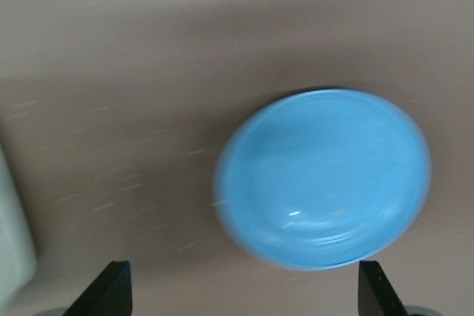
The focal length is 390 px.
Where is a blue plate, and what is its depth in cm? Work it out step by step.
Pixel: (324, 179)
Opposite edges: (215, 179), (429, 179)
Size in pixels = 429 - 215 = 214 px
Actual size: about 21.3 cm
Distance = focal length * actual size / size in pixels = 390 * 21.3 / 214 = 38.8 cm
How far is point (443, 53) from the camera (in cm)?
35.5
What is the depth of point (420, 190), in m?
0.38
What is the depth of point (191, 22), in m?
0.33
